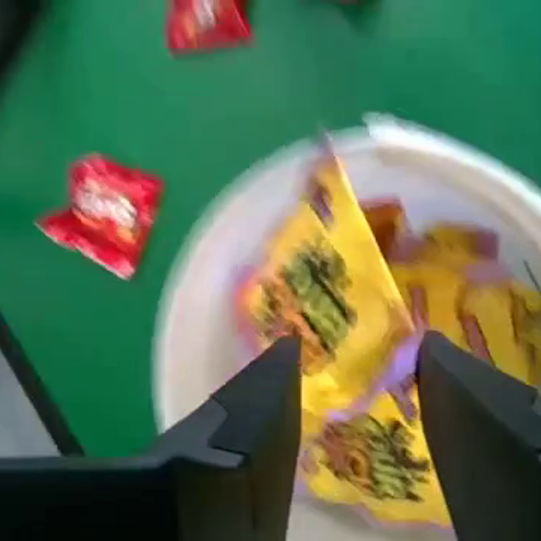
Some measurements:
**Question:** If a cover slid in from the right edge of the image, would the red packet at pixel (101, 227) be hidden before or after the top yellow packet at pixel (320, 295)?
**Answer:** After

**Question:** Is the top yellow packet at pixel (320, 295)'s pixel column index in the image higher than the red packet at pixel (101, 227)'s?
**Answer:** Yes

